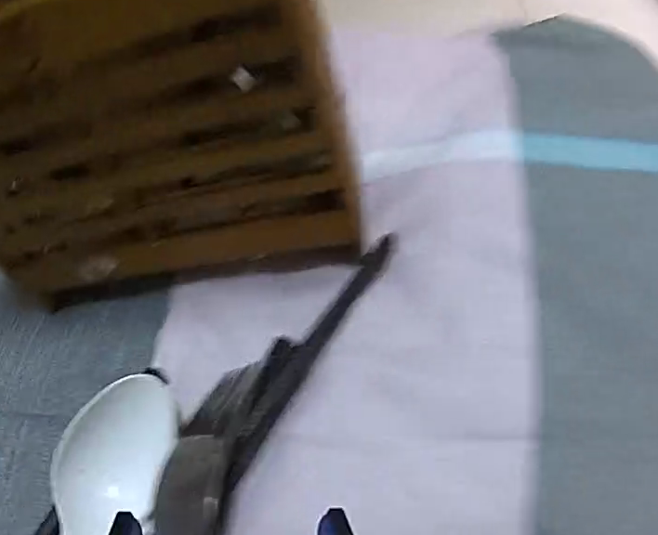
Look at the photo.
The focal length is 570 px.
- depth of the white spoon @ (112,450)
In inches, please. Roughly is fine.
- 6in.
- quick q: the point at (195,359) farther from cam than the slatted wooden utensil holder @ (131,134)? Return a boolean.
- True
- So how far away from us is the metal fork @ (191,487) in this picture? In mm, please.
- 144mm.
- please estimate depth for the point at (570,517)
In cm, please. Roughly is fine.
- 13cm.
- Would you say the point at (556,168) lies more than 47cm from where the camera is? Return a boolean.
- False
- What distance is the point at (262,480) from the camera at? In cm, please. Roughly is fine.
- 16cm.
